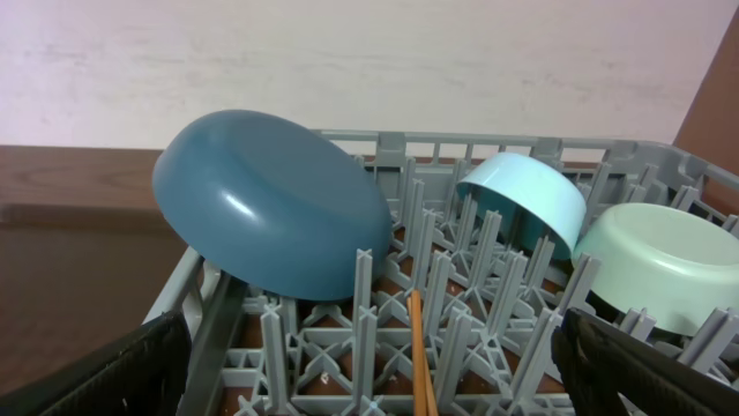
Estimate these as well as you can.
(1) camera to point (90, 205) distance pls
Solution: 0.444 m.
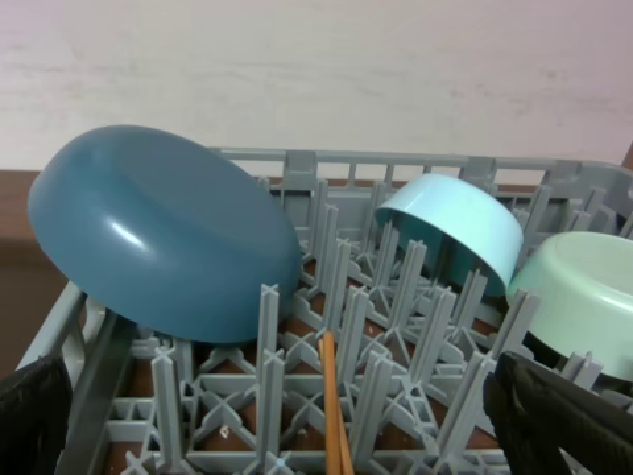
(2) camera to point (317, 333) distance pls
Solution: 0.335 m.
